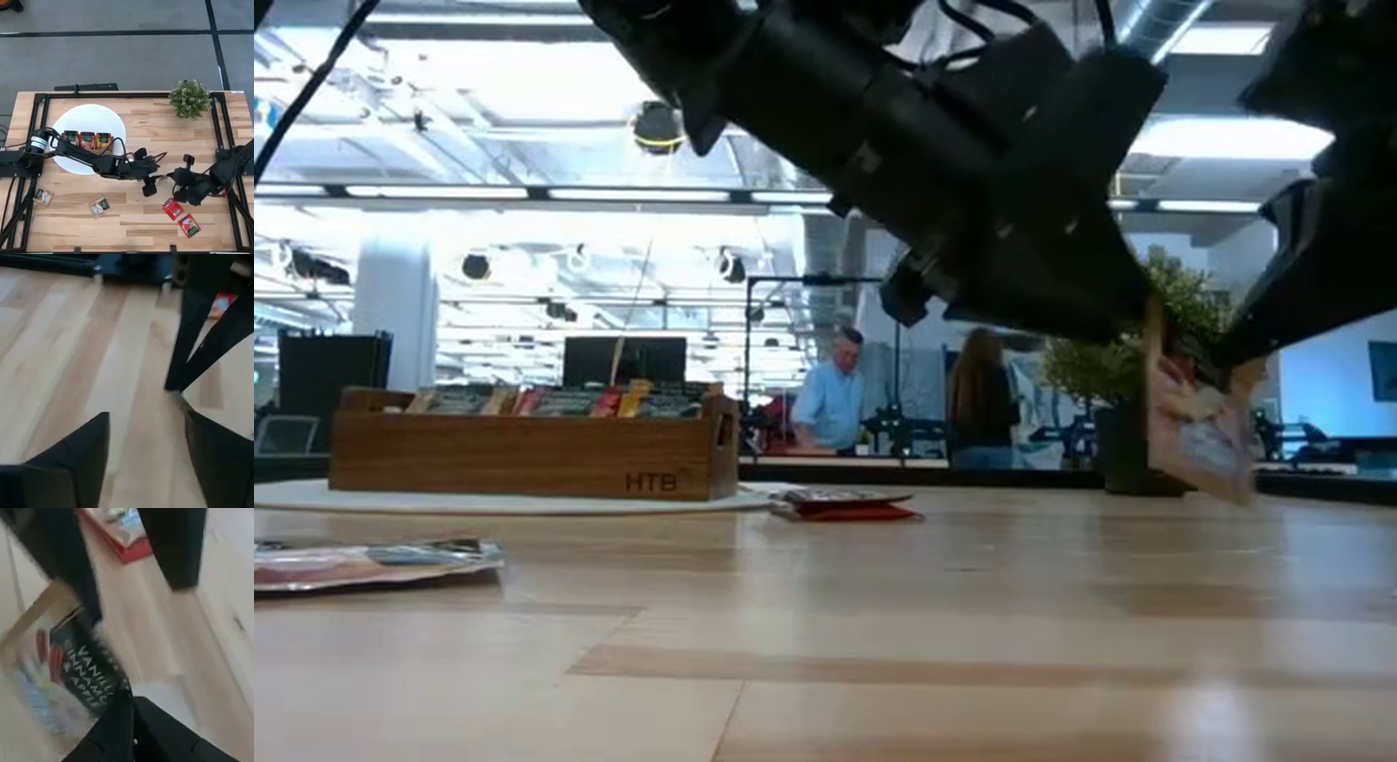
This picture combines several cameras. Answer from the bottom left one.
Verify: the white-and-green tea sachet at 67,674 has smaller depth from the camera than the spot at pixel 249,508. Return a boolean. True
Is the spot at pixel 216,690 more in the foreground than the spot at pixel 127,696? Return a boolean. False
So how far is the white-and-green tea sachet at 67,674 from the spot at pixel 158,657? 10.6 cm.
Give the depth of the spot at pixel 125,530 relative to the camera. 24.6 cm.
Straight-line distance, the spot at pixel 216,690 to the spot at pixel 122,593? 8.9 cm.
Give the depth of the spot at pixel 116,744 relative to the camera. 7.0 cm.
how far away is the spot at pixel 122,593 from the camera in this shot 23.0 cm.
Camera distance of the spot at pixel 158,657? 21.3 cm.
